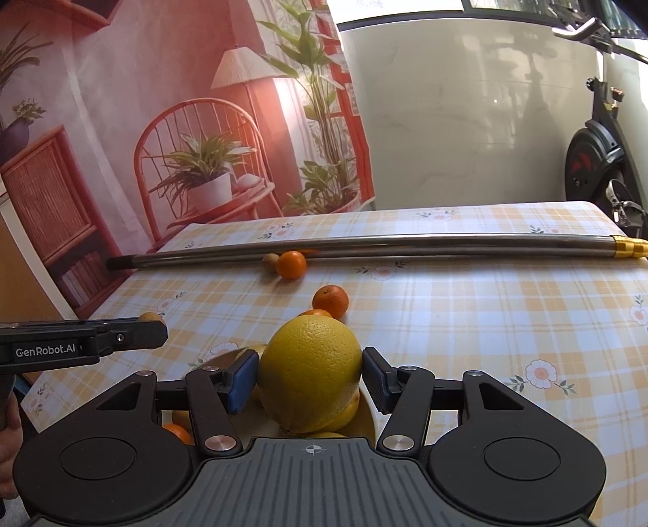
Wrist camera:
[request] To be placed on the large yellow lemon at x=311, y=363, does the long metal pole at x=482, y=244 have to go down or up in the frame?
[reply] down
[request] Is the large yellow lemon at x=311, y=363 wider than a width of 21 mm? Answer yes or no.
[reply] Yes
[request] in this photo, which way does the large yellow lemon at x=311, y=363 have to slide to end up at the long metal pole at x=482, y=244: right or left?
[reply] right
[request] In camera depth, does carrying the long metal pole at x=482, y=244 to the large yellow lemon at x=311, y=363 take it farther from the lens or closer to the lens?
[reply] closer
